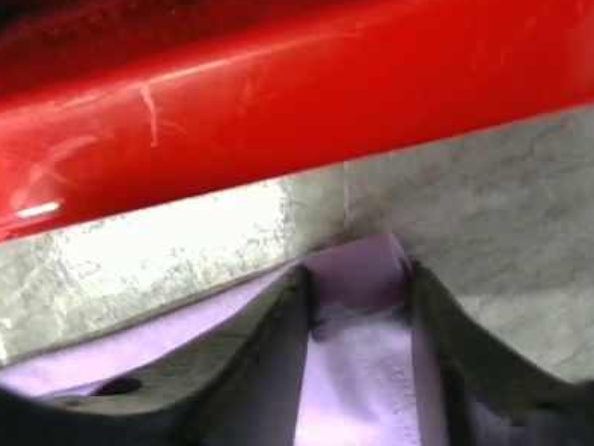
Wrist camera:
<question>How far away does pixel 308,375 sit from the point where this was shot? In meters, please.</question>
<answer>0.163 m.</answer>
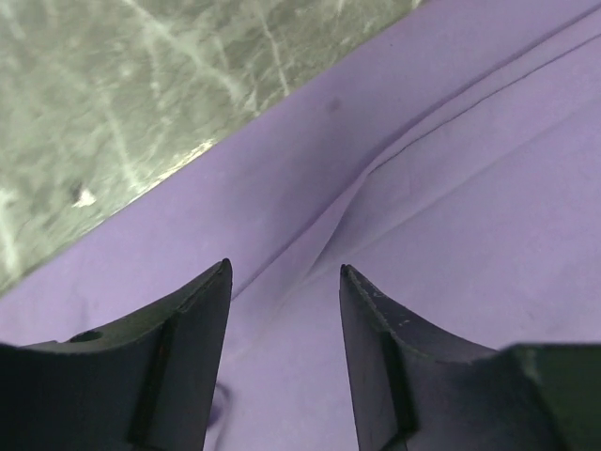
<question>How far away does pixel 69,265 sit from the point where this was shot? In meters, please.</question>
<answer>0.191 m.</answer>
